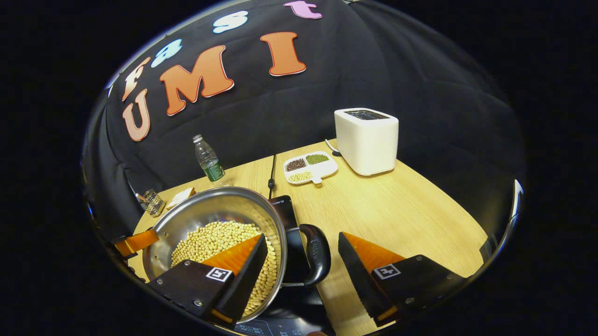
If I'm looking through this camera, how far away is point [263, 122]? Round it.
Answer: About 23 inches.
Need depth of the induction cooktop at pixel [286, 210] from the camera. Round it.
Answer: About 11 inches.
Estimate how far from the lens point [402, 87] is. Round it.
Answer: About 21 inches.
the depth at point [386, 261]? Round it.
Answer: About 3 inches.
